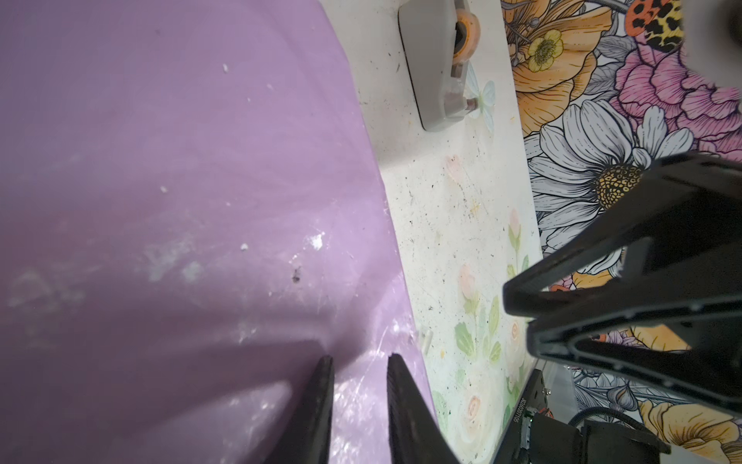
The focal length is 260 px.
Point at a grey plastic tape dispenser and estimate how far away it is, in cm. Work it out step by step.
Pixel: (434, 69)
Endpoints: (408, 69), (472, 54)
Apparent size = sqrt((472 - 408)**2 + (69 - 54)**2) = 66 px
Physical size ~ 6.2 cm
Distance from the camera = focal length * physical size / apparent size = 260 * 6.2 / 66 = 24.4 cm
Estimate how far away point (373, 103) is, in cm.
23.0
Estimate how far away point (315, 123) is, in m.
0.09
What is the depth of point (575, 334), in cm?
10.0
